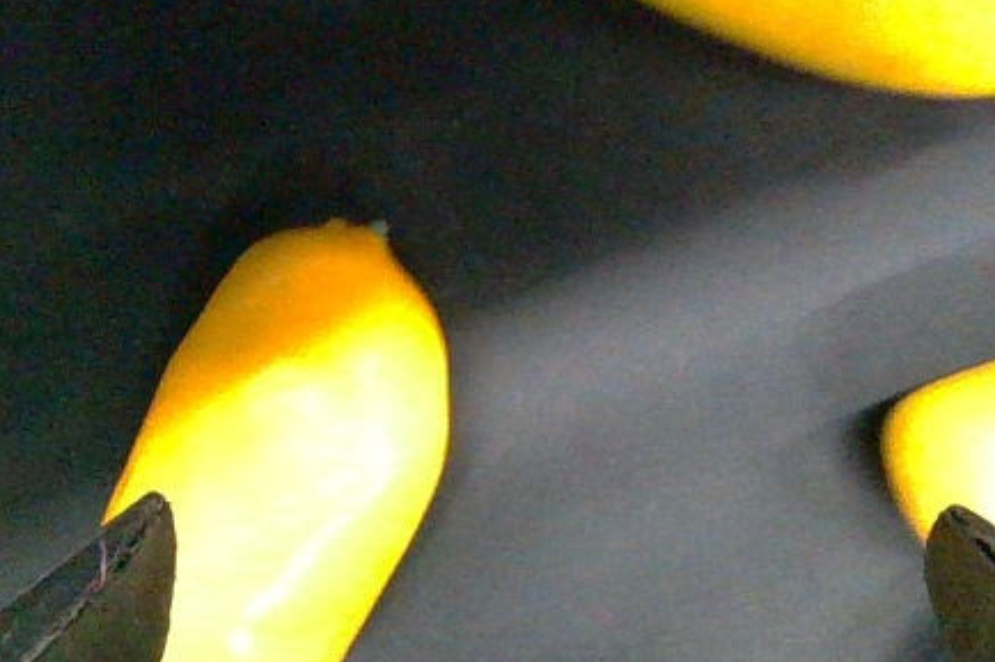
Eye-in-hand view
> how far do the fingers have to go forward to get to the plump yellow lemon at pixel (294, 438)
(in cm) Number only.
5.9
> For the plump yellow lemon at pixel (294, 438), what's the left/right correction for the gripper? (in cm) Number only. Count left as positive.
4.1
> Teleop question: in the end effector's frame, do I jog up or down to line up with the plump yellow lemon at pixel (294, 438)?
down
